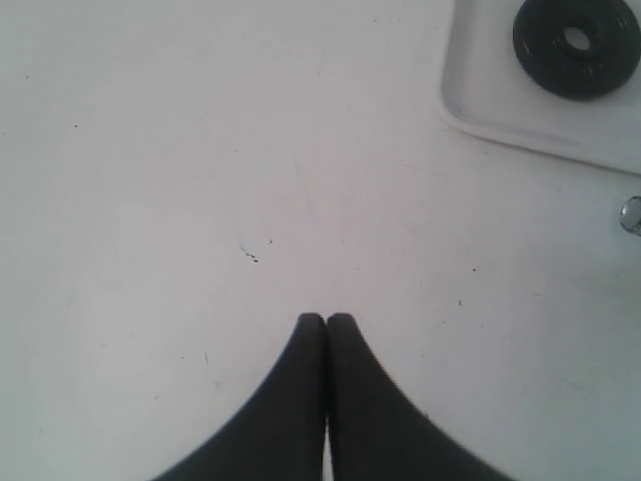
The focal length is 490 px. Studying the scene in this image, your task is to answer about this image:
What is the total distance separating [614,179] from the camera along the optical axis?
0.360 m

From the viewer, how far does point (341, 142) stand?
353mm

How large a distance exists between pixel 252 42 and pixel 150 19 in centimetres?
7.7

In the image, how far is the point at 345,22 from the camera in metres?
0.377

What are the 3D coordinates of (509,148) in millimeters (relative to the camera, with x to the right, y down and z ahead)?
(138, -51, 361)

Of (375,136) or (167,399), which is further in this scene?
(375,136)

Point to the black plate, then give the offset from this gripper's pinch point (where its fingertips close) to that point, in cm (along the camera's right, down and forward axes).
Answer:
(576, 43), offset (19.1, -16.3, 25.3)

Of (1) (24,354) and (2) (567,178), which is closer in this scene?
(1) (24,354)

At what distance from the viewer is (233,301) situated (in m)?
0.321

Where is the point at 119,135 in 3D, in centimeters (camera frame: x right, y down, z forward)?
(-13.8, -5.7, 34.4)

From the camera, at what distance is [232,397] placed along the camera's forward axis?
307 mm

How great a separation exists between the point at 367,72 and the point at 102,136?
19.4cm

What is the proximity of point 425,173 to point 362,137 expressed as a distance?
0.052 metres

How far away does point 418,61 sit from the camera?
1.224 ft

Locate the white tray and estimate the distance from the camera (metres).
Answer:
(501, 90), 0.370 metres

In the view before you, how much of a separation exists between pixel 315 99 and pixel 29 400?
268 millimetres

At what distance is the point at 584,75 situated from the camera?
14.19 inches

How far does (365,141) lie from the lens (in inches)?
13.97
